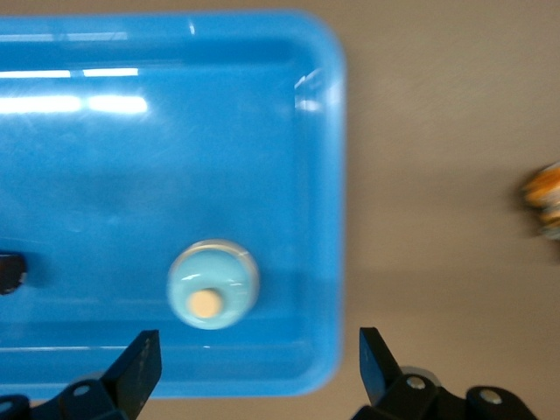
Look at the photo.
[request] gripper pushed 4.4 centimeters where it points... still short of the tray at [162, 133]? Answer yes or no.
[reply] Yes
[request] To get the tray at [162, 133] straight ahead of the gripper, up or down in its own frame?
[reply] Up
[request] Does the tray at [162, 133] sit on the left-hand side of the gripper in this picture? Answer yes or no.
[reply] Yes
